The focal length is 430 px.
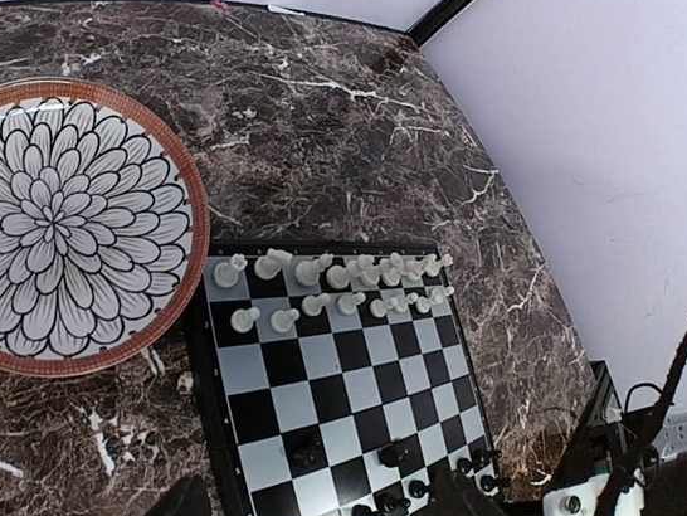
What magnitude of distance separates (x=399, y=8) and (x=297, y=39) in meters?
0.297

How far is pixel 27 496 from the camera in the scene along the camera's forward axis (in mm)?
170

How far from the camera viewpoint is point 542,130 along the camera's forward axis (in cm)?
69.3

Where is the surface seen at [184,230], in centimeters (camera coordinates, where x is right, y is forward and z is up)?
(-10.6, 27.5, 1.8)

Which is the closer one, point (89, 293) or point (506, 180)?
point (89, 293)

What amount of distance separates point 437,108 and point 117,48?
480 mm

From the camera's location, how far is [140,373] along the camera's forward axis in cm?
24.4

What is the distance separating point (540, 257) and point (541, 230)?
9.4 cm

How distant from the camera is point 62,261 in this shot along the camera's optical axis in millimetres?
229

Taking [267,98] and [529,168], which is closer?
[267,98]

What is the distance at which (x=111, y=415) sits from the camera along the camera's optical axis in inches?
8.73

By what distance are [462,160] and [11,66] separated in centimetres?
58.0

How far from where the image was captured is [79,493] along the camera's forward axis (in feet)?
0.623

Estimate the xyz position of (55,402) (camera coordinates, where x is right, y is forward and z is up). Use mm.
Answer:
(-167, 204, -84)

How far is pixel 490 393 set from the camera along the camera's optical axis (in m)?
0.451

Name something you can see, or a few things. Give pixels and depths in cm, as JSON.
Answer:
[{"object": "board", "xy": [298, 404], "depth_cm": 28.6}, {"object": "round brown-rimmed plate", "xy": [59, 370], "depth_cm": 18.4}]

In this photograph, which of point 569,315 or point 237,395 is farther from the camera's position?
point 569,315

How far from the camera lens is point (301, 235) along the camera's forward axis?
0.371m
